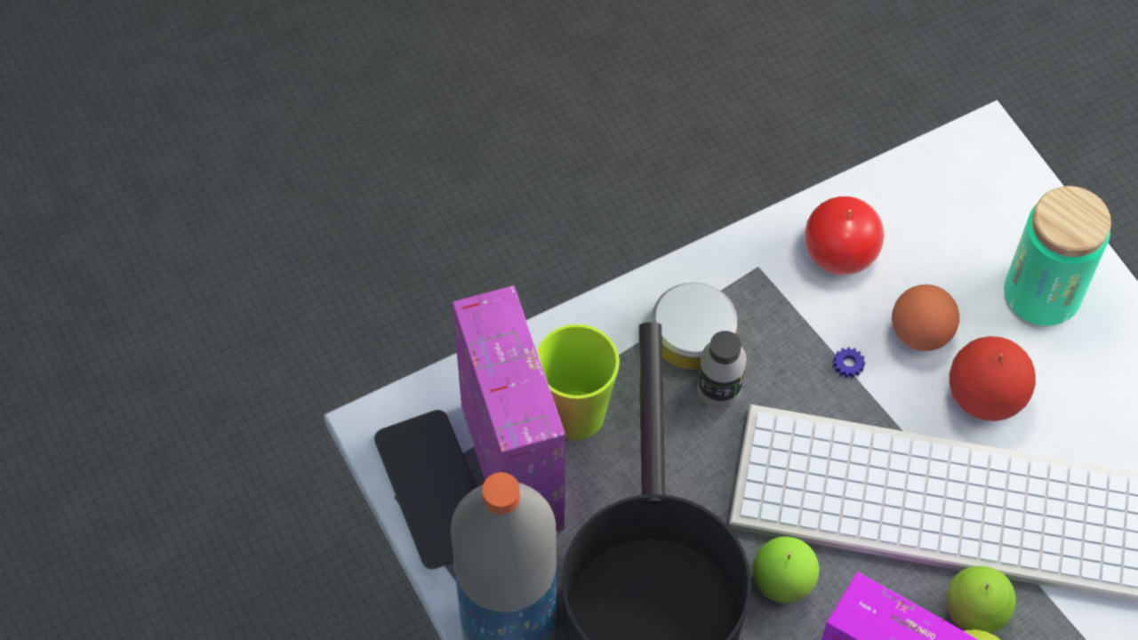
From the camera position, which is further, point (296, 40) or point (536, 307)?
point (296, 40)

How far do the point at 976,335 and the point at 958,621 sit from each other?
0.323 metres

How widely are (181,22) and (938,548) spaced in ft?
5.890

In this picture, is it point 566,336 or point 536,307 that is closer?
point 566,336

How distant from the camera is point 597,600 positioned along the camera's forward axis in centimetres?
198.6

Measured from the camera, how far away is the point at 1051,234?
2015mm

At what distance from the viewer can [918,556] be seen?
1.999 m

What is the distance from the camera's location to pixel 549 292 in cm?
311.7

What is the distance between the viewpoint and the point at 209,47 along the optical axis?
131.13 inches

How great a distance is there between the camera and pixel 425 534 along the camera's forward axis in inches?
79.25

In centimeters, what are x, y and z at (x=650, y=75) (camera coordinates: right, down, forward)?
(12.7, -38.2, 330.9)

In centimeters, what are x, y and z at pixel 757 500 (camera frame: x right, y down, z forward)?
(18.0, 17.2, 202.5)

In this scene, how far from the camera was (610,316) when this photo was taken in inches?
84.25

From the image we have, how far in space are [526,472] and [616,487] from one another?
183mm

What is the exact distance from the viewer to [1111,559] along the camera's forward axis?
6.544 ft

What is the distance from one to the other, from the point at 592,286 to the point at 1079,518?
1.220 metres

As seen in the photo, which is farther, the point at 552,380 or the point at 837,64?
the point at 837,64

